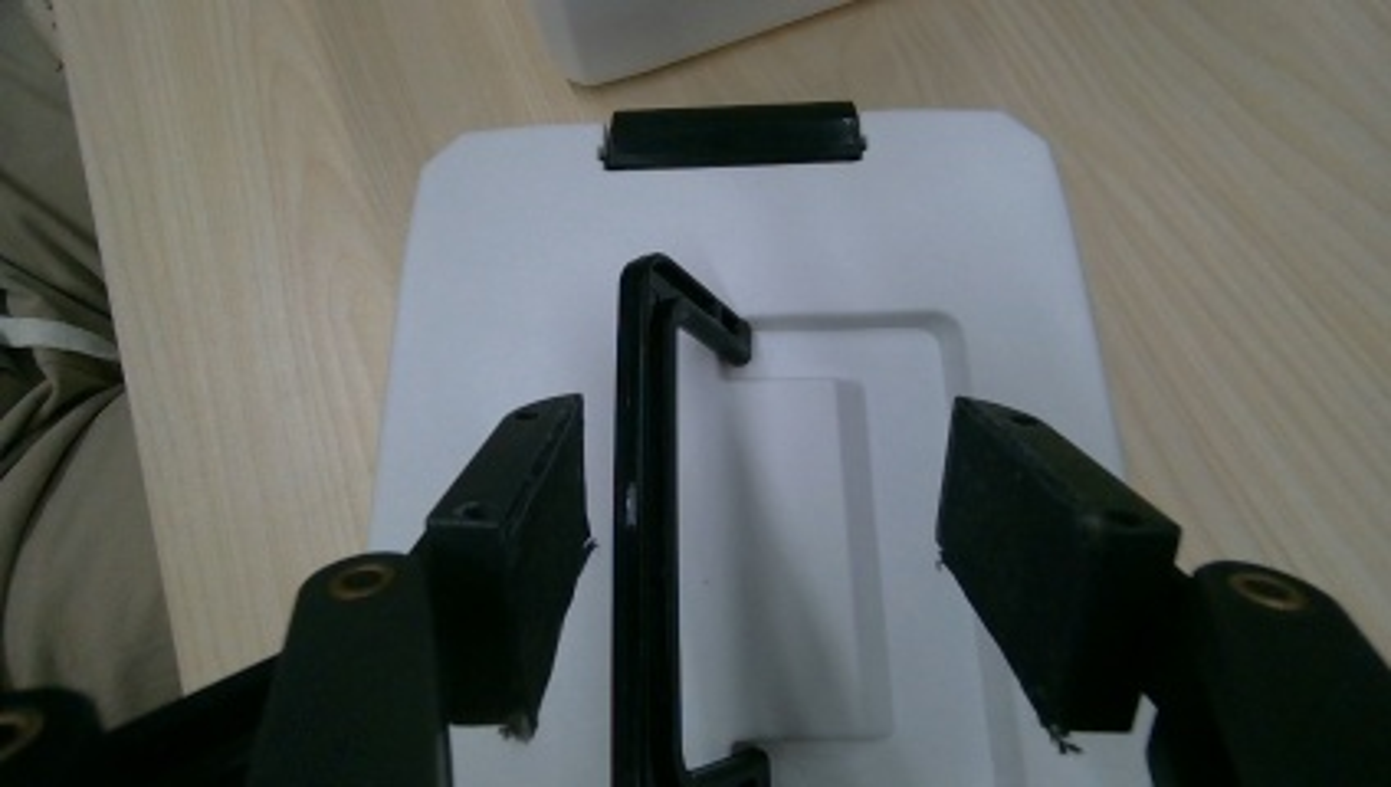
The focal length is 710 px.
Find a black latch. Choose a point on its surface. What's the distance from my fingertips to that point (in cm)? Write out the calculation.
Where the fingertips would meet: at (750, 448), depth ≈ 11.2 cm
Black latch: at (733, 136), depth ≈ 19.1 cm
Ahead = object depth − fingertip depth = 19.1 − 11.2 = 7.9 cm
Right of the fingertips ≈ 0.2 cm
Down from the fingertips ≈ -7.8 cm
Straight-line distance = √(ahead² + right² + down²) = √(7.9² + 0.2² + (-7.8)²) = 11.1 cm
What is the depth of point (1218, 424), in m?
0.194
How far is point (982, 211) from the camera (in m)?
0.183
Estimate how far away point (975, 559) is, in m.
0.093
